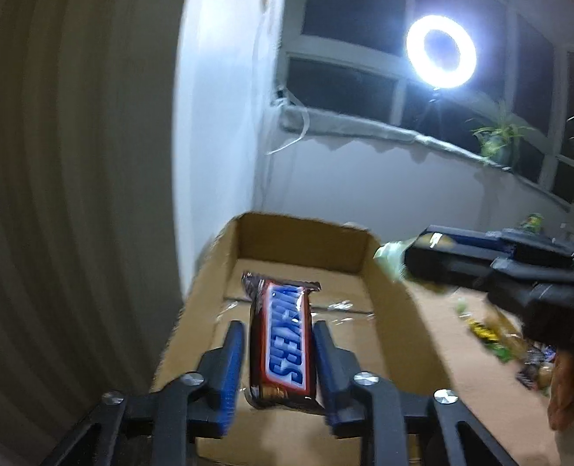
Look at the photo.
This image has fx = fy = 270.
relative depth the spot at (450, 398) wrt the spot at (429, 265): -0.044 metres
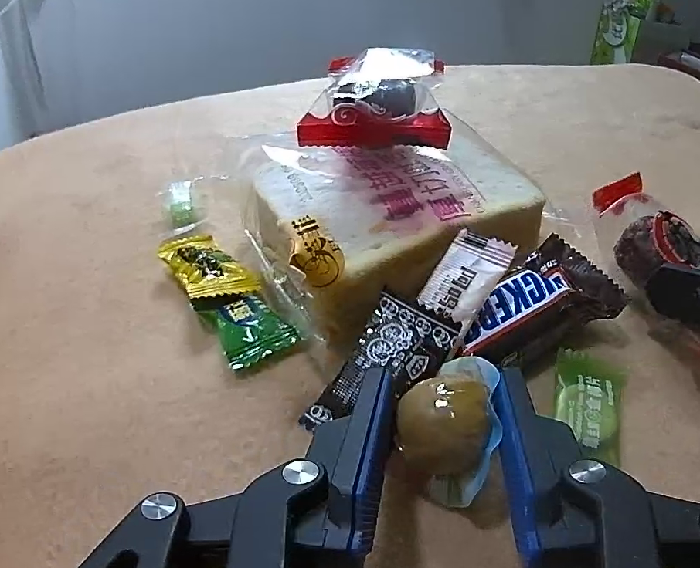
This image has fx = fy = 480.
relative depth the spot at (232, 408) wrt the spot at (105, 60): -0.470 metres
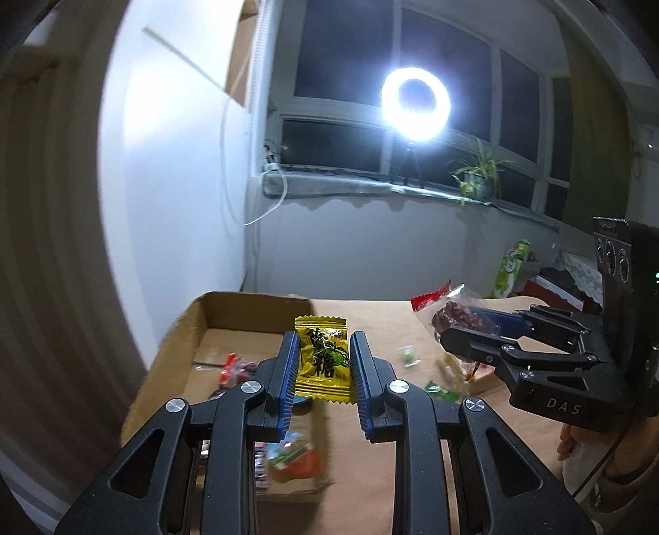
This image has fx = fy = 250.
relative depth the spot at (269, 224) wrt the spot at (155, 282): 0.574 metres
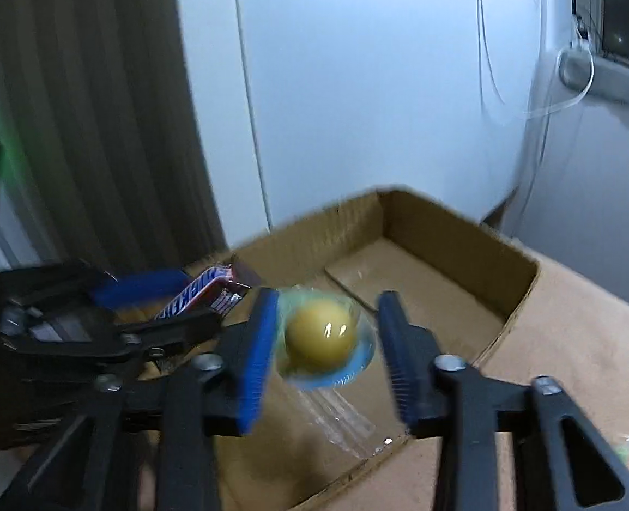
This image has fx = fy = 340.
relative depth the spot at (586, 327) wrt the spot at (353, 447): 0.036 metres
